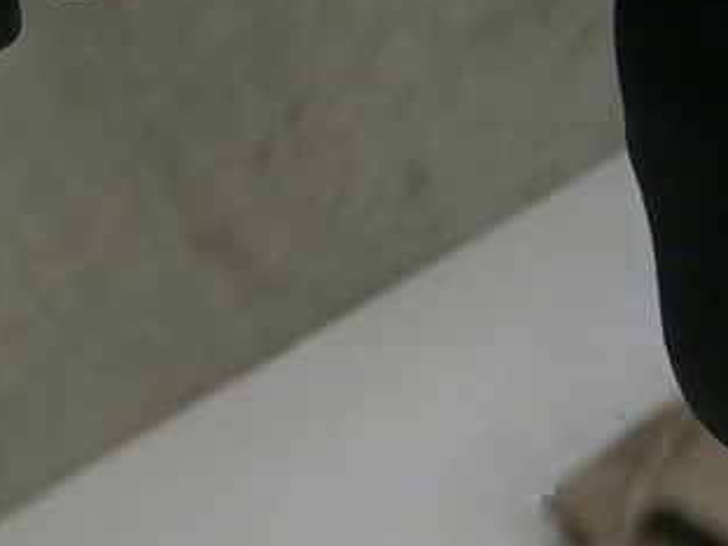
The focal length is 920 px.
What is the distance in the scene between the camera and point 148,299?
2.258ft

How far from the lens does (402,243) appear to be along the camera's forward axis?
2.585 feet

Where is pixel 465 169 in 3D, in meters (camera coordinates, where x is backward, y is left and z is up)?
(-0.812, -0.085, 0.089)

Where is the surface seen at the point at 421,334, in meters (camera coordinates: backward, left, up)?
(-0.652, -0.038, -0.044)

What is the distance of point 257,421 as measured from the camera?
621 mm

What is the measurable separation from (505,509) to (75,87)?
1.426 feet

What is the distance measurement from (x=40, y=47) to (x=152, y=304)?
0.20 metres

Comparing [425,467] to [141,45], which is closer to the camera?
[425,467]

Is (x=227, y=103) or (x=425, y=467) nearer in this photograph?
(x=425, y=467)

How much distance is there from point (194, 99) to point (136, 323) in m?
0.18

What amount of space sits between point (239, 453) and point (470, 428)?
0.536 ft

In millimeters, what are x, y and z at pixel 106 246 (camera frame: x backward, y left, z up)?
(-671, 194, 20)

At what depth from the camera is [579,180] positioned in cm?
85.4

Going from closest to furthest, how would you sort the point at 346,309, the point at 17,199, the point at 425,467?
the point at 425,467
the point at 17,199
the point at 346,309

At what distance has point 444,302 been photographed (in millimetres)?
700

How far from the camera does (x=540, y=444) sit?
0.46 m

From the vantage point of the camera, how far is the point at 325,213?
0.75 metres

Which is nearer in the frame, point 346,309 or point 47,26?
point 47,26

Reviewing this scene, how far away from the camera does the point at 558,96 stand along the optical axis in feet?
2.80

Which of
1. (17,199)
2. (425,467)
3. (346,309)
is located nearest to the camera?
(425,467)

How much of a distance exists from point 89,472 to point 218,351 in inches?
5.40

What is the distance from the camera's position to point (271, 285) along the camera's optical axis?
73.5cm

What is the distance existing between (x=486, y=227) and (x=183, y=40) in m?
0.31
